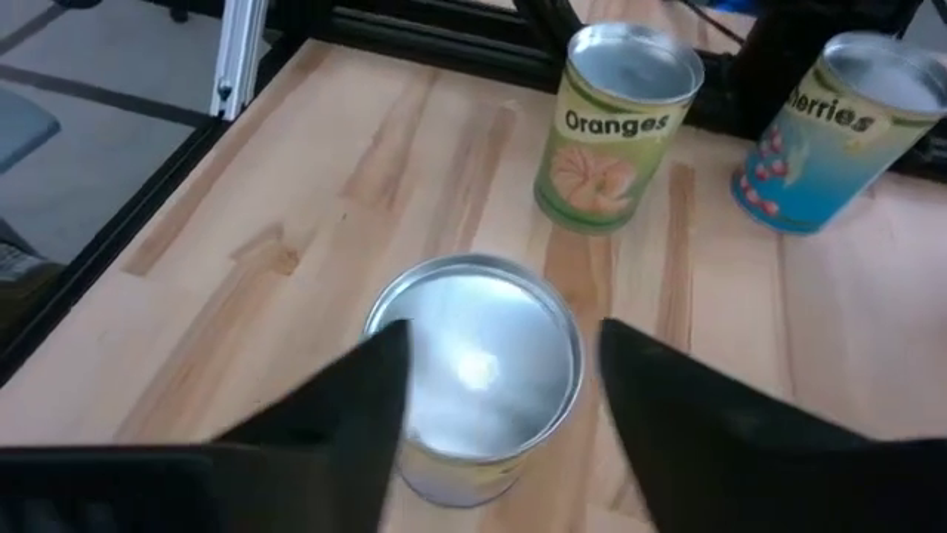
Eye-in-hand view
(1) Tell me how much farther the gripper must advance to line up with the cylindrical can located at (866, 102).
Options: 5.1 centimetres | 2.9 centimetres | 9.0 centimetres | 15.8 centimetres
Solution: 15.8 centimetres
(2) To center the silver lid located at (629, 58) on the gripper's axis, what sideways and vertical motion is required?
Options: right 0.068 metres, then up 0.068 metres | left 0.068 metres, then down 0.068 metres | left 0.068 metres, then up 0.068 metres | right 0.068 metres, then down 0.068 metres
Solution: right 0.068 metres, then up 0.068 metres
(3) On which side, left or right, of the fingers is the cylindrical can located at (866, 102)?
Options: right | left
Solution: right
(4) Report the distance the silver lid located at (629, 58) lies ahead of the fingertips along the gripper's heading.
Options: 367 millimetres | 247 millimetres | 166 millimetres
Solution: 166 millimetres
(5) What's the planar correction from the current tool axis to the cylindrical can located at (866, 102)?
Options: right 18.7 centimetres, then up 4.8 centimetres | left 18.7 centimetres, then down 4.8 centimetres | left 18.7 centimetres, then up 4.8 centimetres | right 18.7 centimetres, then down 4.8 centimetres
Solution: right 18.7 centimetres, then up 4.8 centimetres
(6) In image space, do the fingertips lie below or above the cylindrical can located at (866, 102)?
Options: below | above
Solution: below
